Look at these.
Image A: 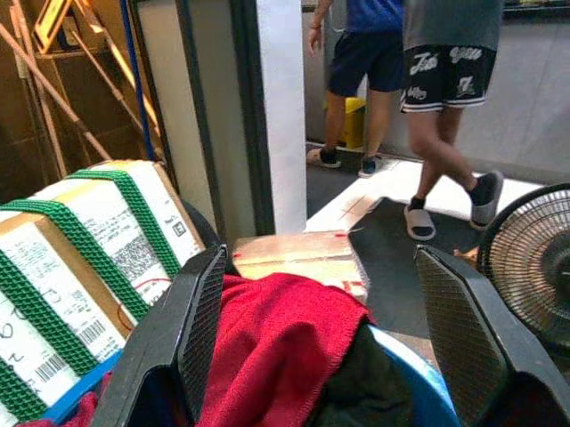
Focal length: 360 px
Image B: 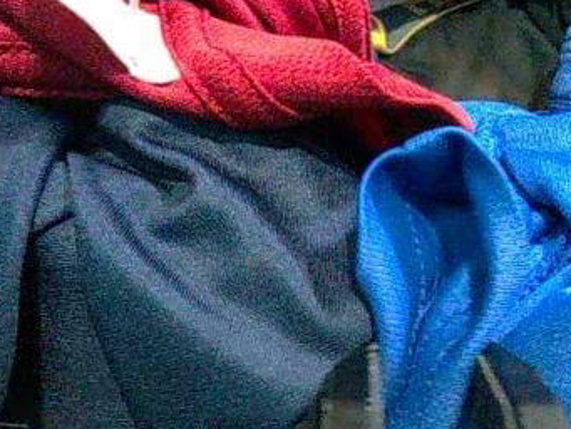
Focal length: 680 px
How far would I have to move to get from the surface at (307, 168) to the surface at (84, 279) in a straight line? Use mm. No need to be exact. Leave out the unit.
46
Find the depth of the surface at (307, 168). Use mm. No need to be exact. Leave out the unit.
133
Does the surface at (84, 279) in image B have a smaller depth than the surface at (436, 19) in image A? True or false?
True
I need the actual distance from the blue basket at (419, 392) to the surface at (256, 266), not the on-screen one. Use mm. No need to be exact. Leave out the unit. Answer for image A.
767
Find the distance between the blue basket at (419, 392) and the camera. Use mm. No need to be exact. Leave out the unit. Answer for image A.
253
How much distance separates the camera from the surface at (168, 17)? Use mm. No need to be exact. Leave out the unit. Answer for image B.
137
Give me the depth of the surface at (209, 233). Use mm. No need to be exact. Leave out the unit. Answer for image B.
122
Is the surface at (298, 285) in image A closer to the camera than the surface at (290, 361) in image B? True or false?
False
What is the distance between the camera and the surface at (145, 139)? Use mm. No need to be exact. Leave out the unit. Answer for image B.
129
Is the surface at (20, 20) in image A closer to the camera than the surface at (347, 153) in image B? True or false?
False
